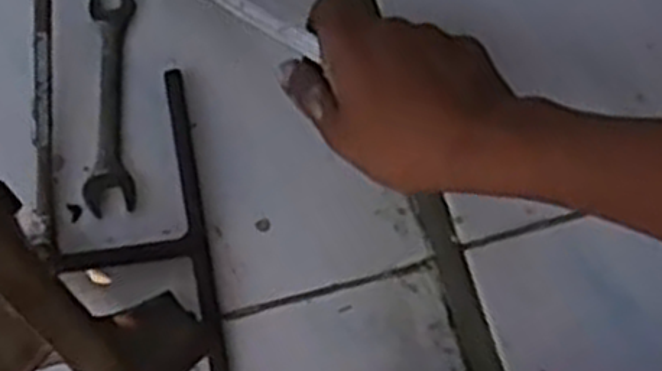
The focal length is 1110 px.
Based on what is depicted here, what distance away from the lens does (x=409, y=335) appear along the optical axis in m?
0.607

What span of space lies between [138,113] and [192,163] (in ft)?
0.138

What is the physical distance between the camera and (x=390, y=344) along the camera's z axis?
0.605 m

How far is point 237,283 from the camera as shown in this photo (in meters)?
0.603

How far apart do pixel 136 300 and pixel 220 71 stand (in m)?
0.137

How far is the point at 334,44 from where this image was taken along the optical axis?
0.546 meters

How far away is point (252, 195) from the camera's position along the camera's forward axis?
2.015 ft

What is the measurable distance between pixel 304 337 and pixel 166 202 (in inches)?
4.04

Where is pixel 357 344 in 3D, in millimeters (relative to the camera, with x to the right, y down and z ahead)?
(13, 84, 604)

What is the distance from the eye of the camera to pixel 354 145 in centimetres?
52.6

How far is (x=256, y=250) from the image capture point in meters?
0.609

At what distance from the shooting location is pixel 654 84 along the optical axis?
0.618m

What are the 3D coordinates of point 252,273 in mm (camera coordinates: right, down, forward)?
(-43, 48, 605)

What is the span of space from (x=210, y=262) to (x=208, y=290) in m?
0.016

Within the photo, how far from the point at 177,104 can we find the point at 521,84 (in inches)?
7.35

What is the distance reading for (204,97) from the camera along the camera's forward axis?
620 millimetres

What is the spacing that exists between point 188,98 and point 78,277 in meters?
0.117

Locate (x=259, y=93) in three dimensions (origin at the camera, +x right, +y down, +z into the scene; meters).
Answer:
(-0.040, -0.052, 0.622)
